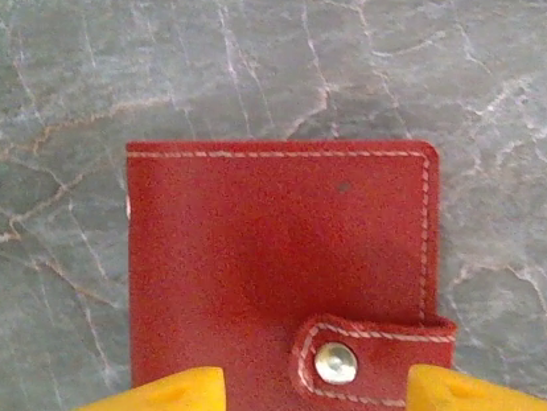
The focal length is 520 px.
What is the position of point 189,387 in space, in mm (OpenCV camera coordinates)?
(-13, 28, 82)

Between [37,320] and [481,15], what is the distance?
14.7cm

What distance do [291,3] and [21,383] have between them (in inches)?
5.22

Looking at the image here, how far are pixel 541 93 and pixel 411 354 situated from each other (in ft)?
0.242

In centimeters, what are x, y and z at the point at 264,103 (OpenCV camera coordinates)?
(-0.2, -2.7, 13.6)

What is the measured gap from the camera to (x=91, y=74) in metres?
0.142

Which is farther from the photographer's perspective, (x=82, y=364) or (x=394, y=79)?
(x=82, y=364)

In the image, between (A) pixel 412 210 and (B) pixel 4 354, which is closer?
(A) pixel 412 210

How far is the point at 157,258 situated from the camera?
140mm

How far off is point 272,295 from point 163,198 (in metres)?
0.038

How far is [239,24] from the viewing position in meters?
0.134

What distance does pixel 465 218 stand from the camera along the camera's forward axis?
0.430 feet

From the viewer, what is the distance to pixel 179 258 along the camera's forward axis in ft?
0.455

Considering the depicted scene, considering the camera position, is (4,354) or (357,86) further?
(4,354)

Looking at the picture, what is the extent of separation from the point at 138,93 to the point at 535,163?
106 millimetres

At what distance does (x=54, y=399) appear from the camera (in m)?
0.156

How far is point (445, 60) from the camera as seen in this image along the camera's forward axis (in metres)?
0.127

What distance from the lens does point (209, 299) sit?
138 millimetres

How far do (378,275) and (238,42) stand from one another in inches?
2.76

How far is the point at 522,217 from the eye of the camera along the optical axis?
129 mm

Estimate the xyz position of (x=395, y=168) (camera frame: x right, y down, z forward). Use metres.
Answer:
(0.031, -0.009, 0.127)
